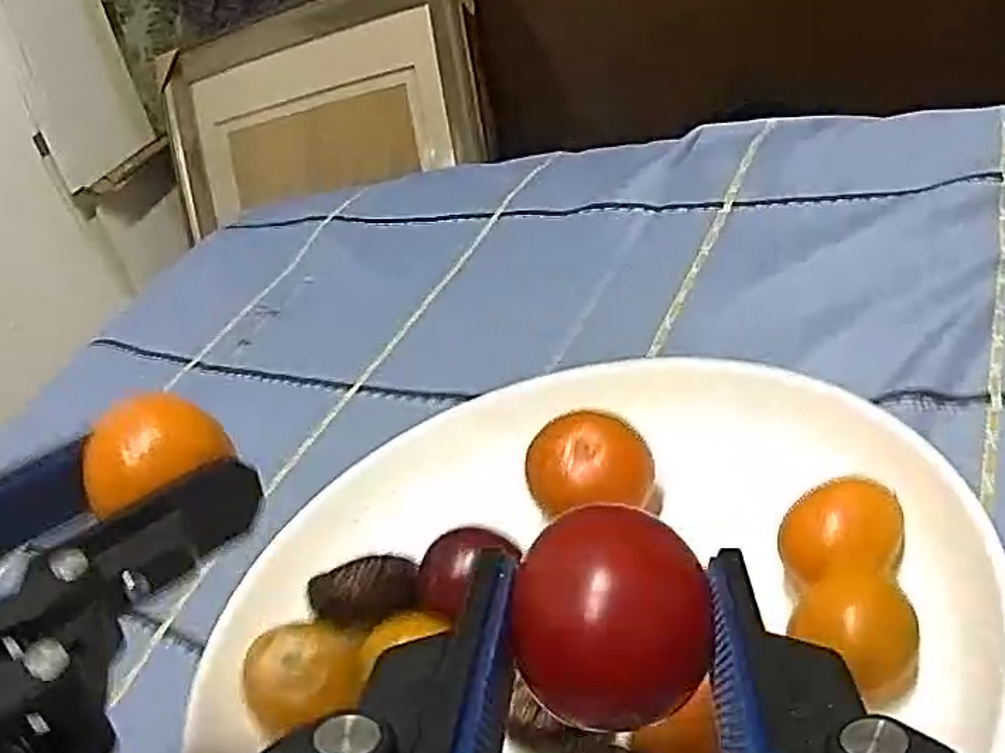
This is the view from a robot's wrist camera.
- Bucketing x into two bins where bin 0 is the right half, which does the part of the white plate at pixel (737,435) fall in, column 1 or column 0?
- Column 0.
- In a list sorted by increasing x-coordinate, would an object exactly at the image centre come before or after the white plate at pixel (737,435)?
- Before.
